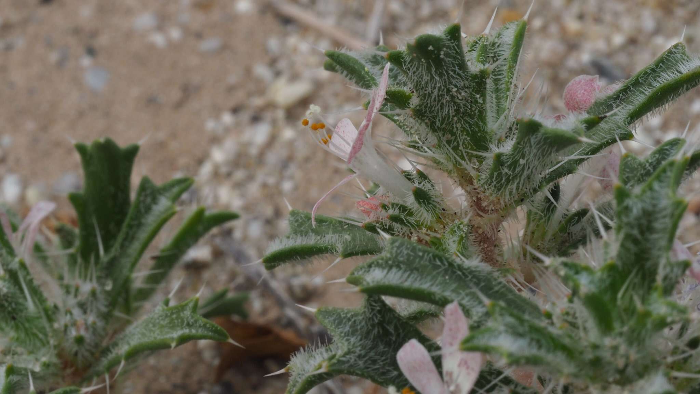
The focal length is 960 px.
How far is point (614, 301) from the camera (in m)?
0.118
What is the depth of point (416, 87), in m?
0.134
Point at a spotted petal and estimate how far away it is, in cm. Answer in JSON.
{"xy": [457, 358], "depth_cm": 12.3}
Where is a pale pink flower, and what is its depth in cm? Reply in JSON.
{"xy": [359, 146], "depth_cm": 13.4}
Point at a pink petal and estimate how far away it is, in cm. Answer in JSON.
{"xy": [371, 113], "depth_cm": 13.0}
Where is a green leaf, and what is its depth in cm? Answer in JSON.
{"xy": [435, 279], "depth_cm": 12.6}
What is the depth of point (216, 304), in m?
0.200
